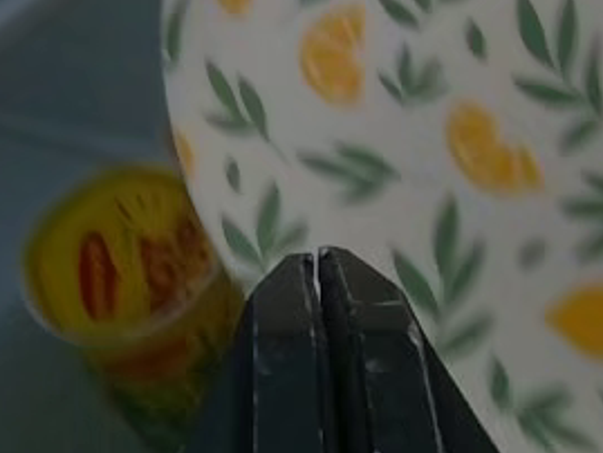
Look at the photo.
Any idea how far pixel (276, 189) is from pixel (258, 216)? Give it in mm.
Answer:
6
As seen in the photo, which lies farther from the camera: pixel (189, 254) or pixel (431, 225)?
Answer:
pixel (189, 254)
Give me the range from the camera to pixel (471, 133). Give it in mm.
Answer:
175
